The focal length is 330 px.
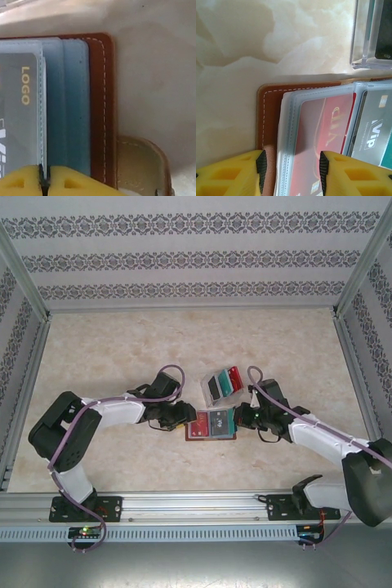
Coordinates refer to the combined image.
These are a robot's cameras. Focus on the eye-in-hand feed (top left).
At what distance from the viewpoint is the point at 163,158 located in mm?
129

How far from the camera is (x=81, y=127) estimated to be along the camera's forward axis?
0.12 m

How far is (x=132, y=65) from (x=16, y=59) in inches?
1.84

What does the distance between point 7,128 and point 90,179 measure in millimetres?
65

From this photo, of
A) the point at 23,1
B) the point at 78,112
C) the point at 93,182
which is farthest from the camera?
the point at 23,1

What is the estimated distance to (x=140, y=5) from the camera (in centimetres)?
12.6

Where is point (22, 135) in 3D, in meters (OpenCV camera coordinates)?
(-0.031, 0.015, 0.134)

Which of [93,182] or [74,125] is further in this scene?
[74,125]

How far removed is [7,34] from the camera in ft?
0.50

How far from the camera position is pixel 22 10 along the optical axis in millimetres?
147

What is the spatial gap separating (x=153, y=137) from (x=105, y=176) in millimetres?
24

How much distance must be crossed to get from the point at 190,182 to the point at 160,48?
0.05m

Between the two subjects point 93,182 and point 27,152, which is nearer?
point 93,182

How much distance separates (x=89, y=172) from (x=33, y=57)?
0.158ft

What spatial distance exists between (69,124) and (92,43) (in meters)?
0.03

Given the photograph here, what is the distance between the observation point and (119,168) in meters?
0.14

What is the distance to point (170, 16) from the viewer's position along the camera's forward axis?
12.3 centimetres

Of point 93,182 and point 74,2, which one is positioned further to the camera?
point 74,2

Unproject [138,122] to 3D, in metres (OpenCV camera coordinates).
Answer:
(0.015, 0.009, 0.133)

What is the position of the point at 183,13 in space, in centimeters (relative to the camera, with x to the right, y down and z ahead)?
(3.0, -3.1, 12.1)

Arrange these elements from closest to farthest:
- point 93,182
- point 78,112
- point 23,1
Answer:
point 93,182 < point 78,112 < point 23,1

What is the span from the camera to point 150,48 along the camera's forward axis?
0.418ft

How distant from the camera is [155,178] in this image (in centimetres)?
13.0
